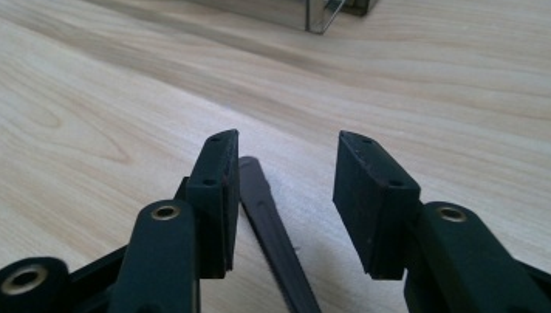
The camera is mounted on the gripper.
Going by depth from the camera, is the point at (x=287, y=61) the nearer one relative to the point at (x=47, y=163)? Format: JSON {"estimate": false}
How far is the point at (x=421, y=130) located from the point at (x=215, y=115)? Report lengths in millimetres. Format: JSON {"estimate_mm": 96}
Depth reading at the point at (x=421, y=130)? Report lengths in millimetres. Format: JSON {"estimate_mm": 154}
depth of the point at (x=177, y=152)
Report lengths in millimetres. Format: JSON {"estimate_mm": 153}
